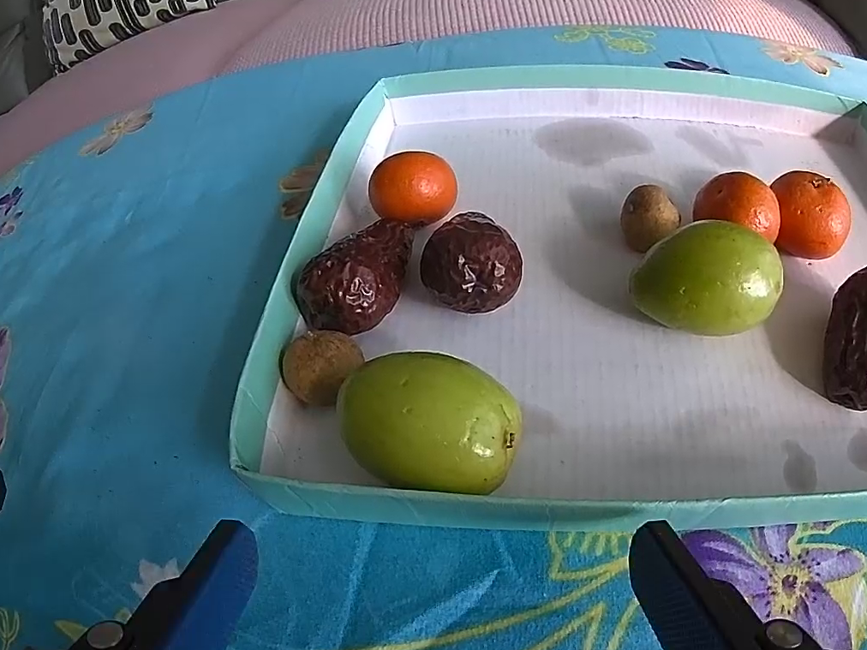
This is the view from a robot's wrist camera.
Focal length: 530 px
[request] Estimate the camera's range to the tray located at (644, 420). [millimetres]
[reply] It's 156 millimetres away.
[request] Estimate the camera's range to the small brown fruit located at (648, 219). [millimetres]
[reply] It's 181 millimetres away.
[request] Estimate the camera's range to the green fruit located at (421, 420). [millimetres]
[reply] It's 129 millimetres away.
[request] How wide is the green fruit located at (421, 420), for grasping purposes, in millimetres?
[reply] Around 48 millimetres across.
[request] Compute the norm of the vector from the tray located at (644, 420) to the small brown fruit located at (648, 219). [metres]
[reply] Roughly 0.08 metres.
